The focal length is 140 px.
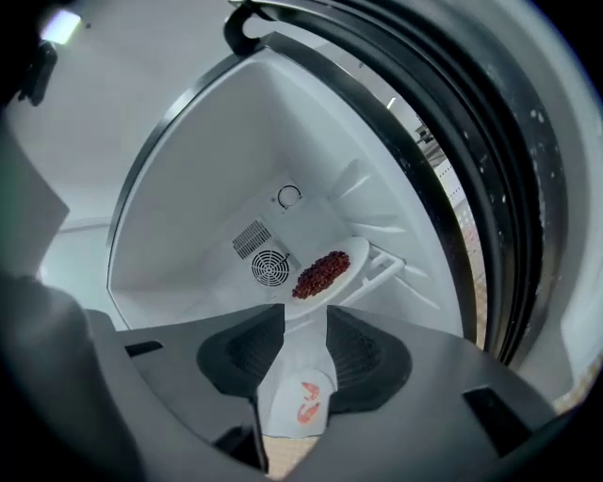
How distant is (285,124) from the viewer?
116 mm

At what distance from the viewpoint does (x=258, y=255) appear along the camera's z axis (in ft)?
0.944

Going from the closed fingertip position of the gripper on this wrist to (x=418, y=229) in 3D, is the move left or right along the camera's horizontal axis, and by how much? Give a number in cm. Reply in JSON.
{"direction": "right", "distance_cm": 7.3}

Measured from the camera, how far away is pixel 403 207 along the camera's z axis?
6.8 centimetres

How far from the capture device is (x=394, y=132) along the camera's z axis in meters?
0.049

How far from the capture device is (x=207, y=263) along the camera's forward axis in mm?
308

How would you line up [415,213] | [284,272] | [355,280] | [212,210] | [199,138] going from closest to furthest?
[415,213]
[199,138]
[355,280]
[212,210]
[284,272]

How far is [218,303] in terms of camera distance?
1.001 feet

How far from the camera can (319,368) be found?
25.0 cm

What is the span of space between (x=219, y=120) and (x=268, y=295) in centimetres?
31.3

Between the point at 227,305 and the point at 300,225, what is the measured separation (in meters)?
0.271

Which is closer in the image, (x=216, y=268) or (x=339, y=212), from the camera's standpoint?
(x=339, y=212)

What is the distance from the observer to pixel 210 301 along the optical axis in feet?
0.957

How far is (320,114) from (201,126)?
0.093 meters

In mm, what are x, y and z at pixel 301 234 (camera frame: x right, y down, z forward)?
(-3, -6, 279)

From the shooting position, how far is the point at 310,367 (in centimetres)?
26.6

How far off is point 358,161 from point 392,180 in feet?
0.074

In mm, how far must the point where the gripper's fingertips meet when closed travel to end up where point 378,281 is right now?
73

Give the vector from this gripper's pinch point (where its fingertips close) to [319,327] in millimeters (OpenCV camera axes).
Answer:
(46, 160, 199)

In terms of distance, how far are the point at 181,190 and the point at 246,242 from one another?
0.183 metres

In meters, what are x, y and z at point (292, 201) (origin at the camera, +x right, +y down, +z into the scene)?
(-0.021, -0.070, 0.272)

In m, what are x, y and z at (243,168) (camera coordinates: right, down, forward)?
(-0.078, -0.091, 0.167)

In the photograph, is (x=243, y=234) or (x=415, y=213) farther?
(x=243, y=234)

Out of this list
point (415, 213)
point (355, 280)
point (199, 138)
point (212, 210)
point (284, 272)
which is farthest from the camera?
point (284, 272)

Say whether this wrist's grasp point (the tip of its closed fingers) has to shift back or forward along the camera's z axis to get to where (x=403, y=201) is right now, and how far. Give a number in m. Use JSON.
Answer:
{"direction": "back", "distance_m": 0.040}

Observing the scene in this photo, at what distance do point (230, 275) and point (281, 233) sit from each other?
6.35 inches
